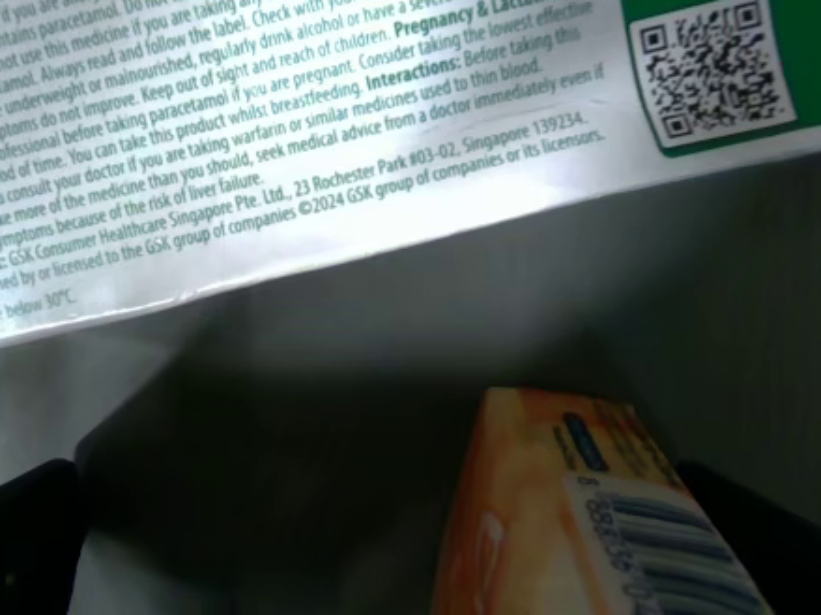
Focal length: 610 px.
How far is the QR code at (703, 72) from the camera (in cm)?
6.1
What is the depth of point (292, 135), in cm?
6.1
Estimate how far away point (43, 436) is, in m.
0.095
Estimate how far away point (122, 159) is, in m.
0.062
